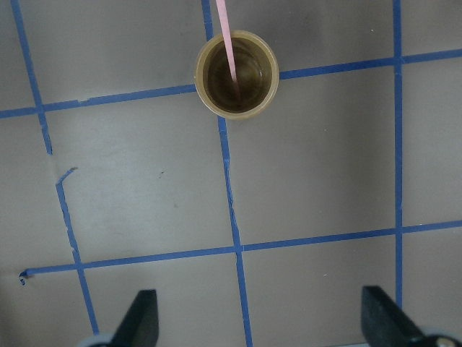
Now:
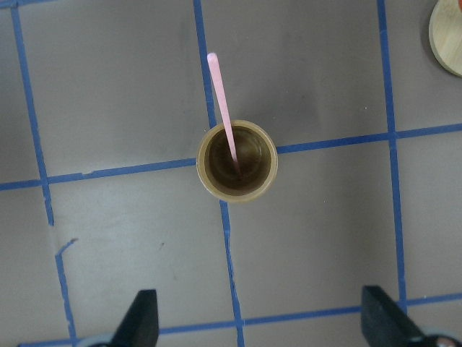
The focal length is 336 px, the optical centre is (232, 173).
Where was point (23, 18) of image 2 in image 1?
out of view
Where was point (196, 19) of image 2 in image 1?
out of view
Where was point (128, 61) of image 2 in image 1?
out of view
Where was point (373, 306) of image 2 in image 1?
on the gripper
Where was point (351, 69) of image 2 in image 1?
out of view
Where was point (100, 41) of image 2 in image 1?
out of view
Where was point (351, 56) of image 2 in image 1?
out of view
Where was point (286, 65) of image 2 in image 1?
out of view
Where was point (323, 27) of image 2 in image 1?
out of view
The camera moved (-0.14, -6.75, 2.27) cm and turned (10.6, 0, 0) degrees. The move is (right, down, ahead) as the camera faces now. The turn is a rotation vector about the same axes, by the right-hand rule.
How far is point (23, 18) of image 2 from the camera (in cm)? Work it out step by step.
In image 1: out of view, so can't triangulate
Estimated depth ≈ 42.8 cm
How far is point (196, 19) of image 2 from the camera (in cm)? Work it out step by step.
In image 1: out of view, so can't triangulate
Estimated depth ≈ 42.5 cm
